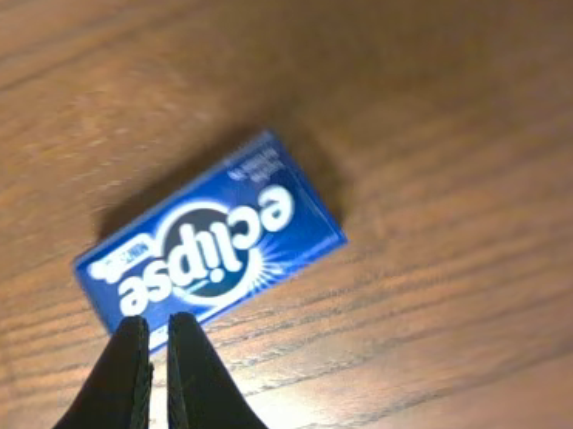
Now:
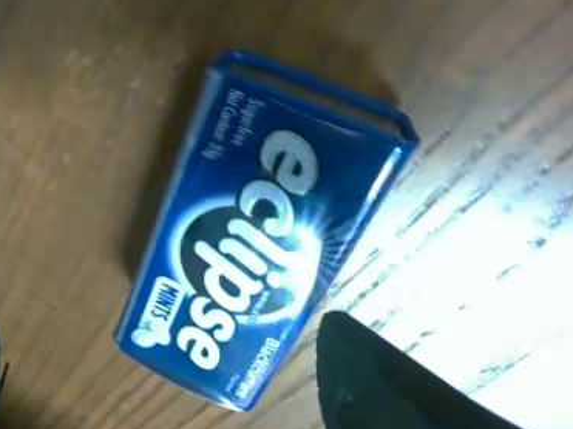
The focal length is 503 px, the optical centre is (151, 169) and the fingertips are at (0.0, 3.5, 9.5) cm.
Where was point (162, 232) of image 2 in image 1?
[168, 205]
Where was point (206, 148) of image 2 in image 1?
[232, 171]
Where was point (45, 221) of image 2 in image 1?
[69, 162]
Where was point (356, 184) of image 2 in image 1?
[304, 241]
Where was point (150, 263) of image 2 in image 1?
[145, 220]
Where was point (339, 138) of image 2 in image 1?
[311, 212]
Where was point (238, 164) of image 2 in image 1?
[245, 191]
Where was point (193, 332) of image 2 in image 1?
[137, 283]
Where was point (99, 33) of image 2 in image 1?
[202, 74]
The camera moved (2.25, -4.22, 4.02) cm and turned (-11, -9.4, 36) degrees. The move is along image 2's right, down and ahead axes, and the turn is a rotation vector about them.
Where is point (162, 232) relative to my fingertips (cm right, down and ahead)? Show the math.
Match in image 1: (168, 205)
Lens distortion: small
Without the rotation = (168, 205) rotated by (11, 9.4, -36) degrees = (236, 71)
Disparity in y = 71 − 232 = -161 px
Pixels from centre = 71 − 169 = -98 px
Depth = (focal length × move down − pixels from centre × move ahead) ÷ disparity = (503 × (-4.22) − (-98) × 4.02) ÷ (-161) = (-2122.66 − (-393.96)) ÷ (-161) = -1728.7 ÷ (-161) = 10.7 cm
Right of the camera = (x − centre x) × depth ÷ focal length = (162 − 151) × 10.7 ÷ 503 = 0.2 cm
Down from the camera = (y − centre y) × depth ÷ focal length = (232 − 169) × 10.7 ÷ 503 = 1.3 cm
Offset = (right, down, depth) − fingertips = (0.2, 1.3, 10.7) − (0.0, 3.5, 9.5) = (0.2, -2.2, 1.2) cm
Between the fingers? no
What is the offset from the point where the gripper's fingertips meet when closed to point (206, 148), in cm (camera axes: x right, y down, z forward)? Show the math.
Match in image 1: (232, 171)
Lens distortion: small
Without the rotation = (232, 171) rotated by (11, 9.4, -36) degrees = (272, 0)
Disparity in y = 0 − 148 = -148 px
Pixels from centre = 0 − 169 = -169 px
Depth = (focal length × move down − pixels from centre × move ahead) ÷ disparity = (503 × (-4.22) − (-169) × 4.02) ÷ (-148) = (-2122.66 − (-679.38)) ÷ (-148) = -1443.28 ÷ (-148) = 9.8 cm
Right of the camera = (x − centre x) × depth ÷ focal length = (206 − 151) × 9.8 ÷ 503 = 1.1 cm
Down from the camera = (y − centre y) × depth ÷ focal length = (148 − 169) × 9.8 ÷ 503 = -0.4 cm
Offset = (right, down, depth) − fingertips = (1.1, -0.4, 9.8) − (0.0, 3.5, 9.5) = (1.1, -3.9, 0.3) cm
Between the fingers? no
